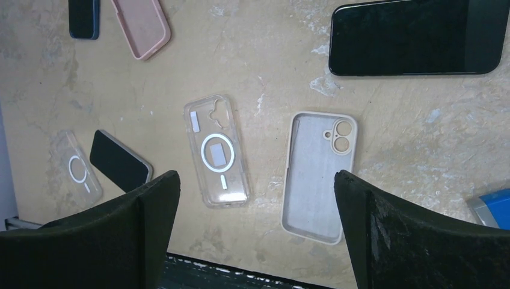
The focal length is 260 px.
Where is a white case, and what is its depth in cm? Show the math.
Position in the image: (316, 161)
Edge pixels: (309, 238), (326, 113)
Size in the image = √((326 − 309)² + (238 − 113)²) = 126 px
Actual size ≈ 15.3 cm
Depth = focal length × actual size ÷ size in the image = 260 × 15.3 ÷ 126 = 31.6 cm
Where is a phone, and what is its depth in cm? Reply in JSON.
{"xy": [122, 165], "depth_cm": 44.1}
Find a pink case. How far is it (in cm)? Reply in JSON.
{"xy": [141, 15], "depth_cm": 39.0}
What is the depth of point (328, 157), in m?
0.297
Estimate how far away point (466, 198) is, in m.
0.251
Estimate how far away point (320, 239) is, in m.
0.309
